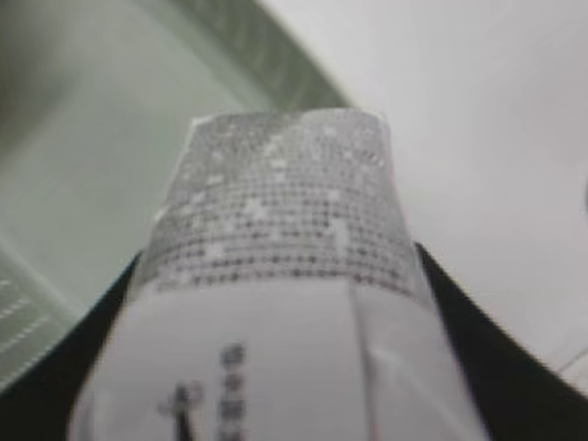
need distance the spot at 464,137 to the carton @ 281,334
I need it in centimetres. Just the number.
29.5
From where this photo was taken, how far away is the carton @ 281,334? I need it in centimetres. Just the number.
7.5
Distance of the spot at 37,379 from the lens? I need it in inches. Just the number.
3.3
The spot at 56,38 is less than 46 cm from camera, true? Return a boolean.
True
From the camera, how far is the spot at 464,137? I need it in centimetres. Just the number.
35.3
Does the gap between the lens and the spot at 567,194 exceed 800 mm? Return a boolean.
False
